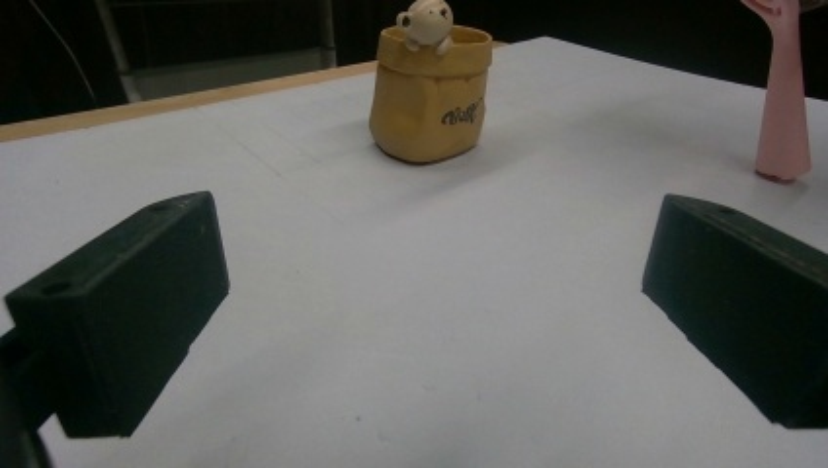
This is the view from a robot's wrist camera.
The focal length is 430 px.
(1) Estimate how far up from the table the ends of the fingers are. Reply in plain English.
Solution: I'd estimate 0.079 m.
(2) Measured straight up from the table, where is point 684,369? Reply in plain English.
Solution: It's 0.000 m up.
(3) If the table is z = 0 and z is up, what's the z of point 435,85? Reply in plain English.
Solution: It's 0.055 m up.
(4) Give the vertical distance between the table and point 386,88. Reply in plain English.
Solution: It's 0.048 m up.
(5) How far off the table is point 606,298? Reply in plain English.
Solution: Its height is 0.000 m.
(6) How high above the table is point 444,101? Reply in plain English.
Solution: Its height is 0.045 m.
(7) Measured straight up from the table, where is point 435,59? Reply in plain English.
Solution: It's 0.071 m up.
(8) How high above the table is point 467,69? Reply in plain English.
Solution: Its height is 0.064 m.
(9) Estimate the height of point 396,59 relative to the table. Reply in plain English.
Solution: It's 0.068 m up.
